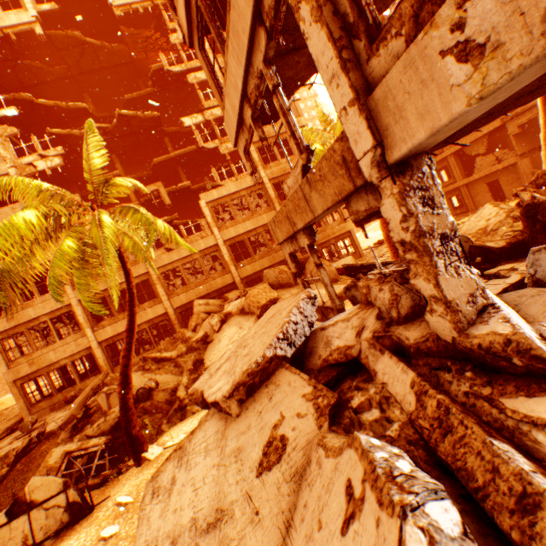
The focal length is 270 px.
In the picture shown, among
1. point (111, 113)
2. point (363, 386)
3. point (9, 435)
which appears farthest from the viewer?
point (111, 113)

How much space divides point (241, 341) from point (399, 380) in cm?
374

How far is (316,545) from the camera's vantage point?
199cm

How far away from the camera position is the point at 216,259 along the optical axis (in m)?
27.1

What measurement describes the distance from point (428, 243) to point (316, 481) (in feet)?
8.38

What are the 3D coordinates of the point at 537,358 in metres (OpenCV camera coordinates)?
(2.22, 0.72, 2.28)

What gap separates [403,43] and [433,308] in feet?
8.16

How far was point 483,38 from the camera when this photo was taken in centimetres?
169

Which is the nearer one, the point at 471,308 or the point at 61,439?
the point at 471,308

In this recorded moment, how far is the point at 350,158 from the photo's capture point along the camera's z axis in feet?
10.9

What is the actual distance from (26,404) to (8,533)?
53.4 ft

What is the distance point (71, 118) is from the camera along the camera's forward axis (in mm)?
22641

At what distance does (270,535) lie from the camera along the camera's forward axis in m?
2.62

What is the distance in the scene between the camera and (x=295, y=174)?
504cm

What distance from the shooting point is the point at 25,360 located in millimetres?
16812

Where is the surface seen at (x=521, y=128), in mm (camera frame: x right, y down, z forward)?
(19400, -11281, 21297)

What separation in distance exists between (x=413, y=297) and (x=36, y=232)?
8.00 m

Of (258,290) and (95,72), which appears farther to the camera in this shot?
(95,72)

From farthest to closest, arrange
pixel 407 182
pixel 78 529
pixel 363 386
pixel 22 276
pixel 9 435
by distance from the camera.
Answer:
pixel 9 435, pixel 22 276, pixel 78 529, pixel 363 386, pixel 407 182

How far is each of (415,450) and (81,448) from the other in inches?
342

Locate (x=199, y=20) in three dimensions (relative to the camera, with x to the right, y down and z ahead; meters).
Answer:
(-1.77, -6.04, 6.54)

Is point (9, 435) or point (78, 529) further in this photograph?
point (9, 435)

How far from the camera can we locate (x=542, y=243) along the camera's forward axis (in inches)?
231
